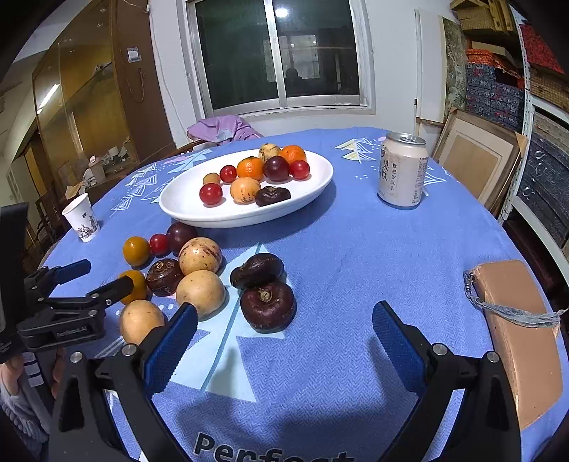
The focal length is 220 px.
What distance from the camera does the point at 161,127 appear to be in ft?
3.795

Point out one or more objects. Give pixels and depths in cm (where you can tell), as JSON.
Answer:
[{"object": "tan pouch", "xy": [515, 341]}, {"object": "drink can", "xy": [402, 171], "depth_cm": 22.6}, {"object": "dark water chestnut", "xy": [267, 306]}]

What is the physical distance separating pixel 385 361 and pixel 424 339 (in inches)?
2.79

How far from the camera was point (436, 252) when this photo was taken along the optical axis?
19.1 centimetres

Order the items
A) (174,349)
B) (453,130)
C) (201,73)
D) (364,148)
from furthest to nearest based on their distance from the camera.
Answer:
(201,73) → (453,130) → (364,148) → (174,349)

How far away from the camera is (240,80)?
117.5 cm

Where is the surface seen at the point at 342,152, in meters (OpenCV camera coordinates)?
(0.114, -0.180, 0.406)

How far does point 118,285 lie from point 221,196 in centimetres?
17.8

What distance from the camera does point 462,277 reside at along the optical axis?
0.159 metres

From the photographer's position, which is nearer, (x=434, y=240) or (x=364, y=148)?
(x=434, y=240)

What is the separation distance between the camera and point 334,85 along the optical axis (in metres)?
1.145

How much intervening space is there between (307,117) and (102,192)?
1.369 m

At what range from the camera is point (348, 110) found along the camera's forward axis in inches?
45.30

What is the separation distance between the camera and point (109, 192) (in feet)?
1.622

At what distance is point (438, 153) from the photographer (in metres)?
1.088

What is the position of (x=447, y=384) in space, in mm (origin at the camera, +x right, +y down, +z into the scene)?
(52, 46, 45)

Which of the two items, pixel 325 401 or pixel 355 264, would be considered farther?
pixel 355 264

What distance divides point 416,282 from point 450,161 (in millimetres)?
1287
